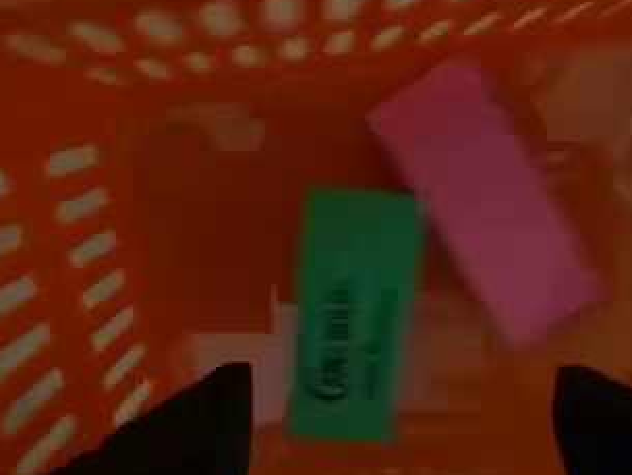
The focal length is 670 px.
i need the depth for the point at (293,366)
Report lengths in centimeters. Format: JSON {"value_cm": 12.3}
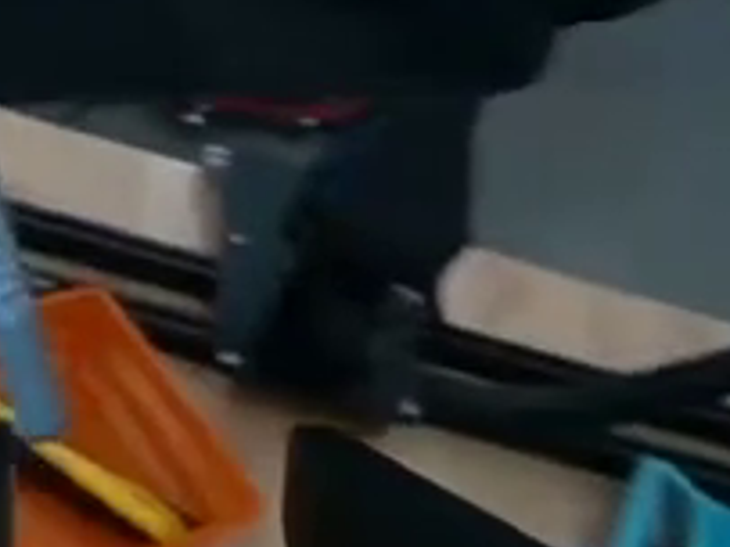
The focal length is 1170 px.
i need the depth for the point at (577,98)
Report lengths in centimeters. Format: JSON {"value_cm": 308.4}
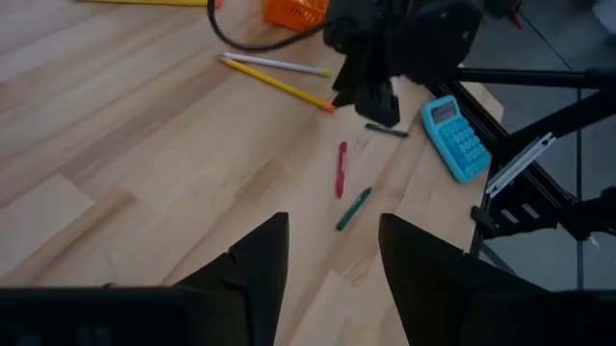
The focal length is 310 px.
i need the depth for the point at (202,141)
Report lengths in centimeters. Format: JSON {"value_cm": 35.6}
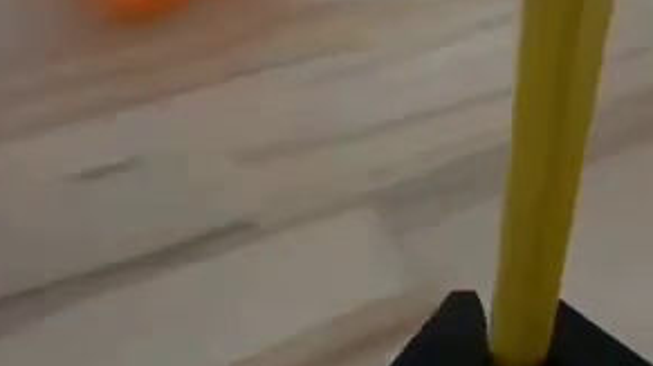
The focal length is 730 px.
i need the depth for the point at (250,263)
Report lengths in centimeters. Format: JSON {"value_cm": 31.7}
